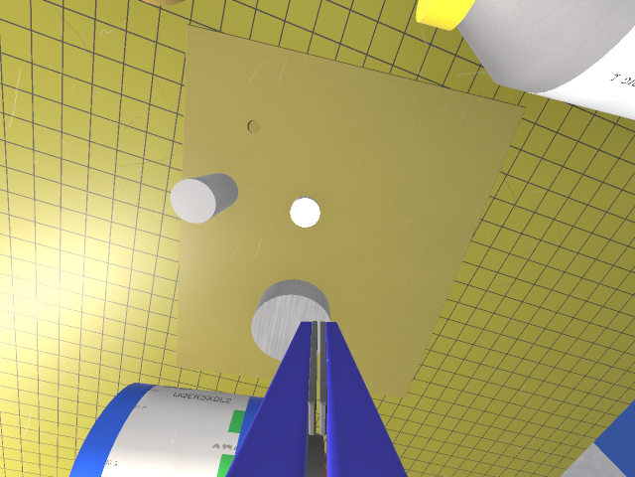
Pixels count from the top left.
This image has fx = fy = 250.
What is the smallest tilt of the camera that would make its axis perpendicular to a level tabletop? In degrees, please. 19
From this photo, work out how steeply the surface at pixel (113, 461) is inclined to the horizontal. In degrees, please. 47
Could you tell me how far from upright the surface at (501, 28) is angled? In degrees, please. 25
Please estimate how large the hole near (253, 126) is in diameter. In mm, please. 6
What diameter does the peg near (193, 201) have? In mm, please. 18
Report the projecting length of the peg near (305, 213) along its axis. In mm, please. 7
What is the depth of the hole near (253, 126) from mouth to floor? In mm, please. 3
